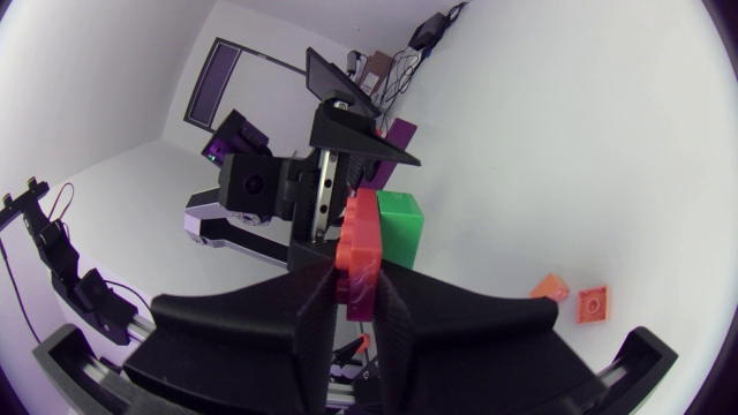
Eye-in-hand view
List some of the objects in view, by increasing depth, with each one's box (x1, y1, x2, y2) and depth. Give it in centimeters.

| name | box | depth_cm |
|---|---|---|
| green toy block | [377, 190, 424, 269] | 13.4 |
| orange toy block | [529, 273, 568, 301] | 18.4 |
| black computer monitor | [306, 48, 381, 118] | 103.7 |
| cardboard box | [357, 51, 392, 97] | 211.5 |

